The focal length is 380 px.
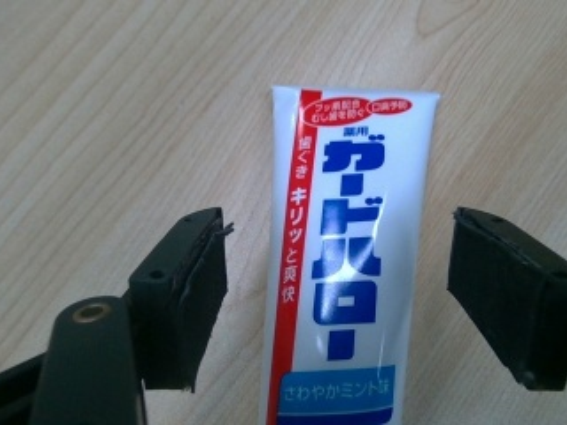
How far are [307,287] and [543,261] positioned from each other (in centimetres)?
6.0

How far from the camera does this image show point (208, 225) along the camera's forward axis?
0.09 m

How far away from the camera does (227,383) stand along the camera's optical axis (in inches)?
5.28

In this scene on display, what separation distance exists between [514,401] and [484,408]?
0.40 inches

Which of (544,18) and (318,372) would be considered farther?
(544,18)

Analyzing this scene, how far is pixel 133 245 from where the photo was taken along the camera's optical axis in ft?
0.48

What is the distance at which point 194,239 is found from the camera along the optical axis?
8.3cm

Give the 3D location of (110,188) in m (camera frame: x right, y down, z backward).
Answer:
(-0.067, -0.009, -0.151)

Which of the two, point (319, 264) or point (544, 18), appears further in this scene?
point (544, 18)

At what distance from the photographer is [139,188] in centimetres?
15.0

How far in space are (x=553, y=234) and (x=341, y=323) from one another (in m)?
0.09

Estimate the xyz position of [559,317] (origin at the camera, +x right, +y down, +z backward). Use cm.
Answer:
(5.0, 1.9, -6.7)

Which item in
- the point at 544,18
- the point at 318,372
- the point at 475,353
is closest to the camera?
the point at 318,372

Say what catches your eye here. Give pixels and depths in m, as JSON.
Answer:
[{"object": "toothpaste tube", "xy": [344, 257], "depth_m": 0.113}]

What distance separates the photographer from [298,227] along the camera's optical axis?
0.12 metres

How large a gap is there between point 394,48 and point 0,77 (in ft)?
0.54

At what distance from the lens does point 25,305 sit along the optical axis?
0.478 feet

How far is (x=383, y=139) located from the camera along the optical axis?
0.13 metres
